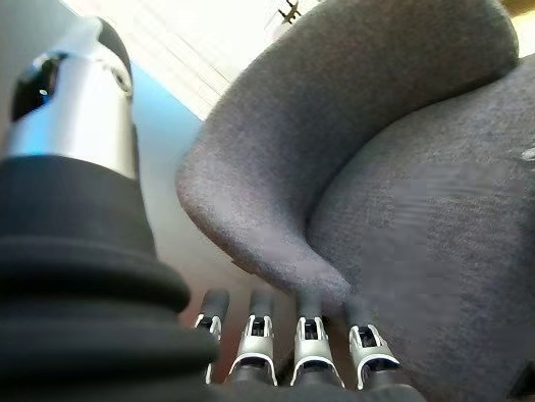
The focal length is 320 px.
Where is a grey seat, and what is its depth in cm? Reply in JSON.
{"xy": [356, 165], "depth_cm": 82.9}
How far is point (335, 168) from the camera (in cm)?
89.7
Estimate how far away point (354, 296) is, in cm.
53.3
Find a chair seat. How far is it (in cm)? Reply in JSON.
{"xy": [437, 223], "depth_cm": 48.0}
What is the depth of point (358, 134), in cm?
87.5
